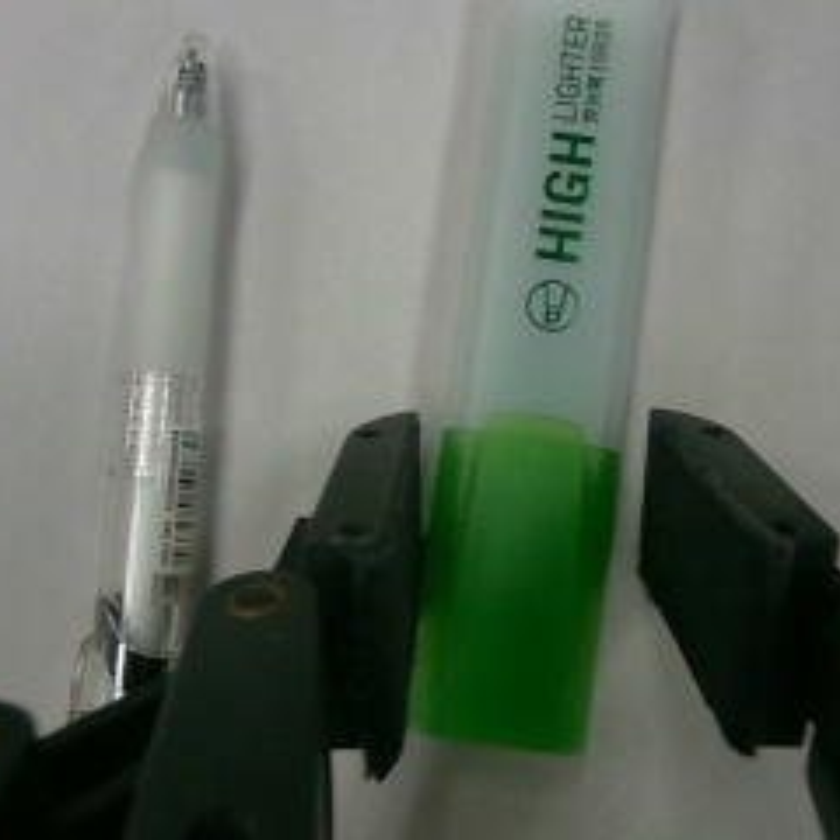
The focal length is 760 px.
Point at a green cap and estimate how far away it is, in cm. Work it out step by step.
Pixel: (526, 481)
Endpoints: (493, 740), (535, 417)
Apparent size = sqrt((535 - 493)**2 + (740 - 417)**2) = 326 px
Real size ~ 4.0 cm
Distance = focal length * real size / apparent size = 760 * 4.0 / 326 = 9.3 cm
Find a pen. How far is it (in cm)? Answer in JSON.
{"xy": [155, 526], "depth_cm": 10.3}
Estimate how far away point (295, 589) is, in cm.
6.7
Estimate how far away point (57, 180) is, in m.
0.120
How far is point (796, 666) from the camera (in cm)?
6.7
